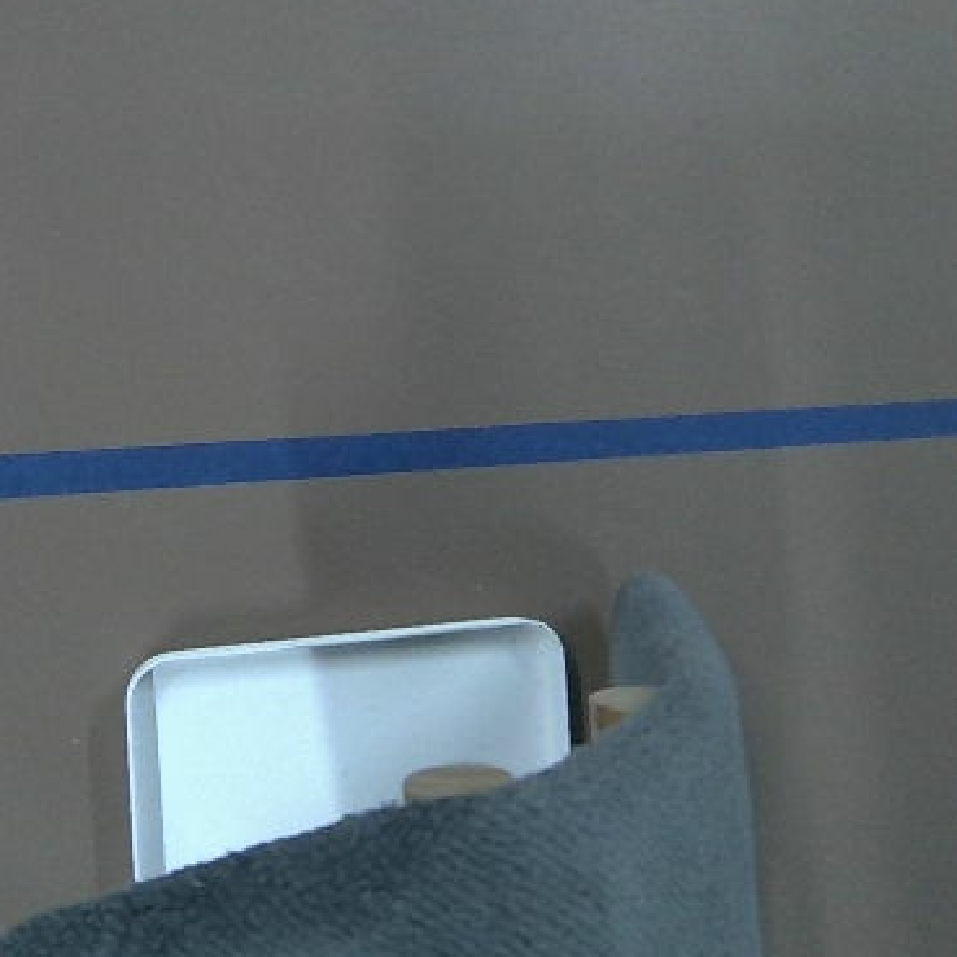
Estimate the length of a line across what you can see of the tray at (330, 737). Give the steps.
Actual span ~ 10.8 cm
Edge pixels: (129, 774), (564, 653)
Span in the image = sqrt((564 - 129)**2 + (774 - 653)**2) = 452 px
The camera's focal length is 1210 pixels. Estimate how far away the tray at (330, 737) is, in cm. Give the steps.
Depth = focal length * actual span / span in the image = 1210 * 10.8 / 452 = 28.9 cm
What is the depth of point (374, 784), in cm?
28.6
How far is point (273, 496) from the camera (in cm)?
28.6
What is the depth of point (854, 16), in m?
0.331
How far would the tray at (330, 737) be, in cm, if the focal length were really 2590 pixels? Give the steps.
Depth = focal length * actual span / span in the image = 2590 * 10.8 / 452 = 61.9 cm
